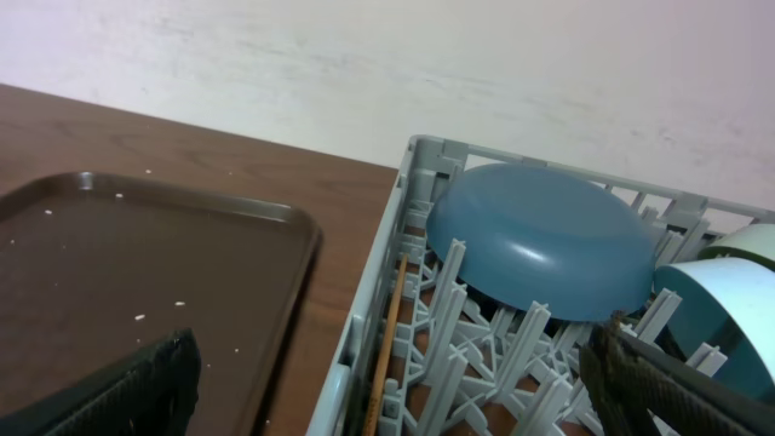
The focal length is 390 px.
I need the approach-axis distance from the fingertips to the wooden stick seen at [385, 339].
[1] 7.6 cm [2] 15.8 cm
[2] 15.8 cm
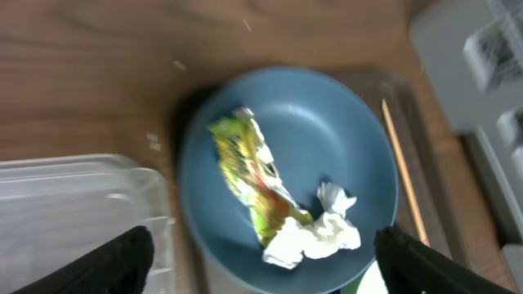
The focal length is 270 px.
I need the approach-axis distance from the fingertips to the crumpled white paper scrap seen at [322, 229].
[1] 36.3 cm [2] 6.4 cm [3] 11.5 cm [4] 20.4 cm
[3] 11.5 cm
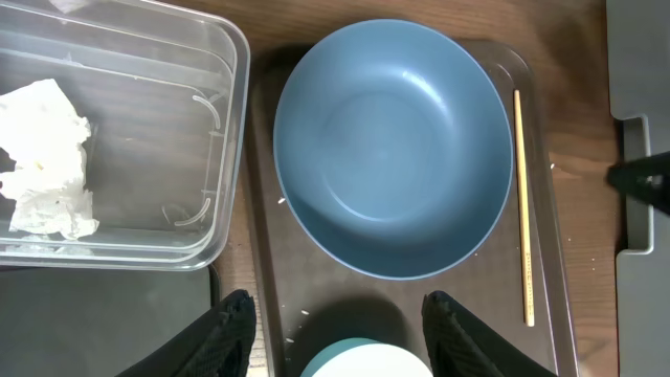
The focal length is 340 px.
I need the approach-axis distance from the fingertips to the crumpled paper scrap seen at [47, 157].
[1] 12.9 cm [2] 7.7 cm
[1] 12.9 cm
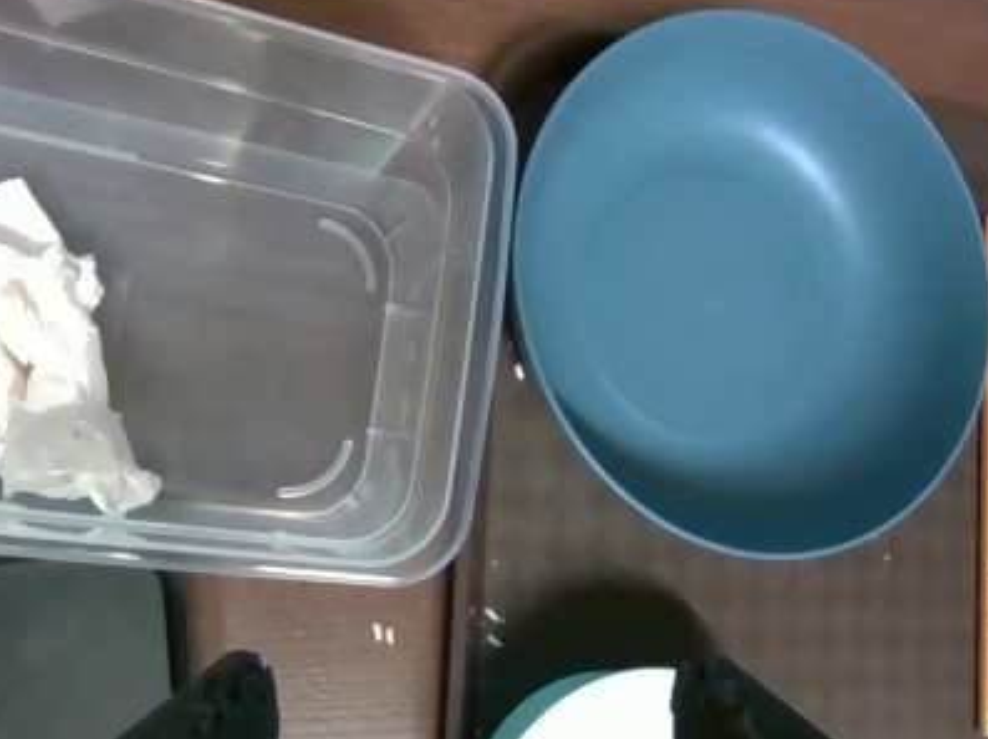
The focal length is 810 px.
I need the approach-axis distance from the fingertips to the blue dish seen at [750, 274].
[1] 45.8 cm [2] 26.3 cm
[2] 26.3 cm
